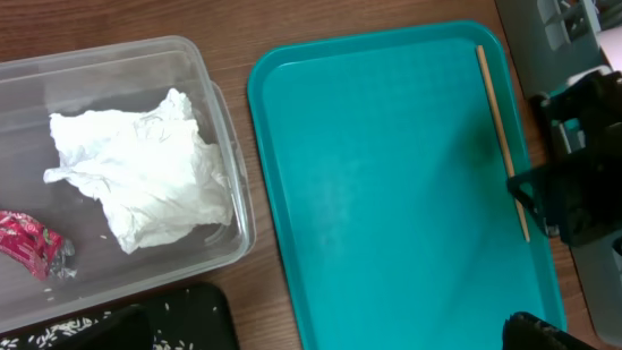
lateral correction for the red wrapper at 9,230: left
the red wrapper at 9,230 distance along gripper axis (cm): 20.4
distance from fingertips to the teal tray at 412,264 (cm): 33.6
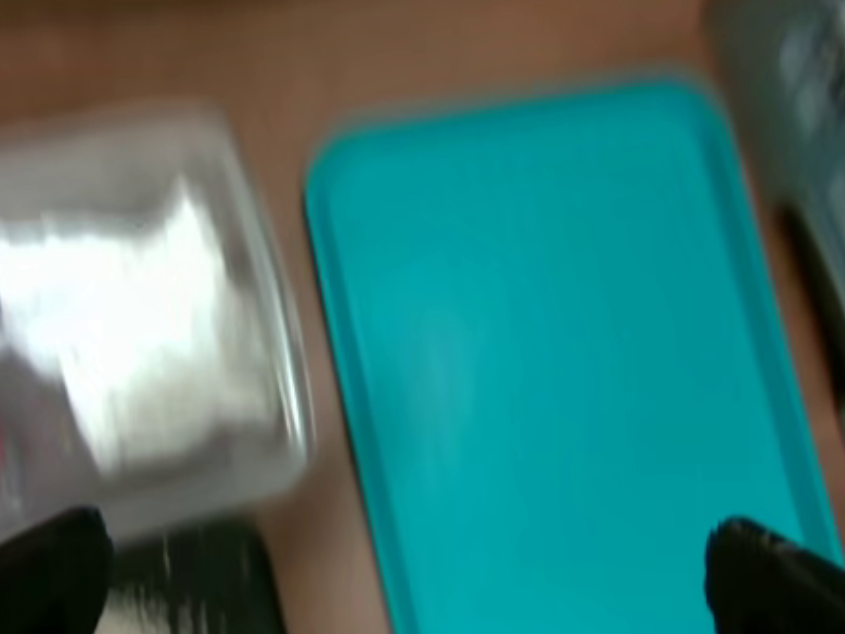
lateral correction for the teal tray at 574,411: right
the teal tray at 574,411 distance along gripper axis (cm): 28.0
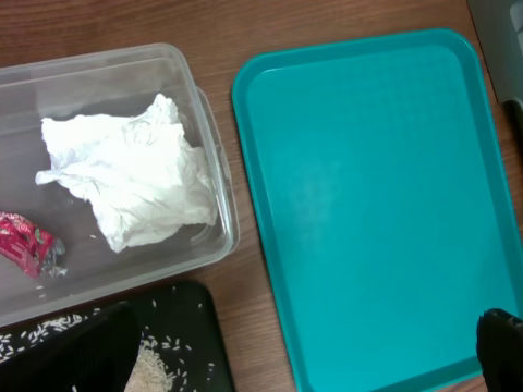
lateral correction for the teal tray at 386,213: right
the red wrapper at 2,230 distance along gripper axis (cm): 20.5
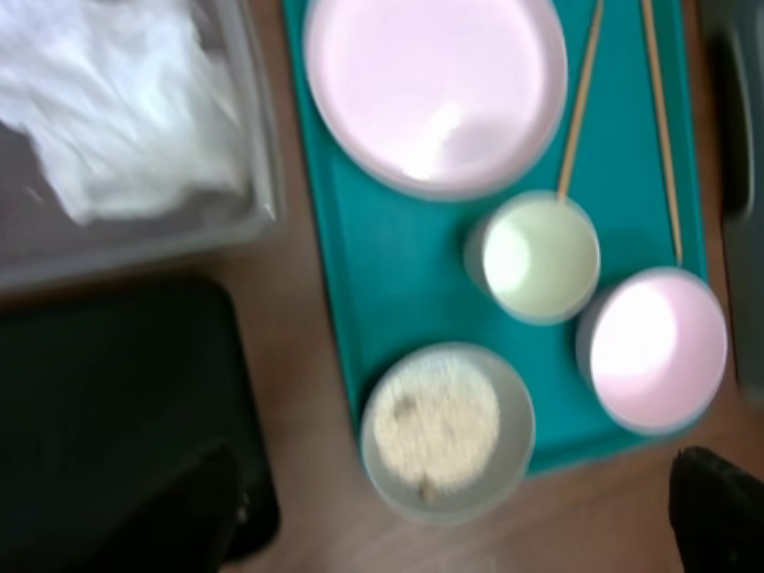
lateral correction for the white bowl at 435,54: left
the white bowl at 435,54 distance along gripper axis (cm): 35.0
